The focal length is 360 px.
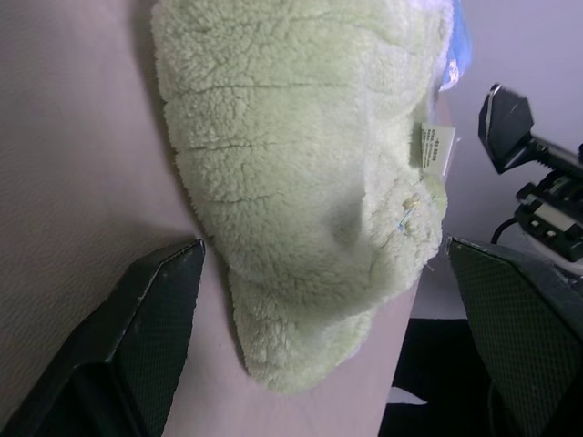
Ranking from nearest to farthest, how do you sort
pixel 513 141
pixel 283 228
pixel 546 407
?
1. pixel 546 407
2. pixel 283 228
3. pixel 513 141

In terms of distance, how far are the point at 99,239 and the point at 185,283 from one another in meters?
0.021

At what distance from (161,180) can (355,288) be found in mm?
59

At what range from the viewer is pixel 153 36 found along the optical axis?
8.4 cm

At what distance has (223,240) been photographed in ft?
0.309

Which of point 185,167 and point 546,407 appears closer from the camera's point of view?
point 546,407

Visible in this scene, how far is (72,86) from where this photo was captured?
0.076 metres

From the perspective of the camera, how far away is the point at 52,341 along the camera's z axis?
2.77 inches

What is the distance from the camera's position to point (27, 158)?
68 mm

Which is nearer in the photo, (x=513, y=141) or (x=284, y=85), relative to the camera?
(x=284, y=85)

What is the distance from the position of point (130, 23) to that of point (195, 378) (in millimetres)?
92

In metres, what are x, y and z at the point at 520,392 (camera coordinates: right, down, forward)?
(0.045, 0.034, 0.069)

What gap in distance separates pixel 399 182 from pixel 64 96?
0.385 feet

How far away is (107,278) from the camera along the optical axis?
8.0 cm

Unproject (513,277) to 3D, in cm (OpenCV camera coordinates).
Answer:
(4.5, 1.2, 7.2)

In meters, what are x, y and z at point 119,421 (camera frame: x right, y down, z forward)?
(-0.029, 0.034, 0.060)

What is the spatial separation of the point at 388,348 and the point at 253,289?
156 mm

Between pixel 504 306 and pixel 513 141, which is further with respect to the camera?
pixel 513 141

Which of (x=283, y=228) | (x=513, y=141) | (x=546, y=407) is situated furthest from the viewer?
(x=513, y=141)

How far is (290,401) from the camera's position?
5.06 inches

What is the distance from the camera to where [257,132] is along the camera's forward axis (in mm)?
77

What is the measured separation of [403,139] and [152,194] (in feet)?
0.386

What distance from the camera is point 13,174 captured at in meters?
0.066
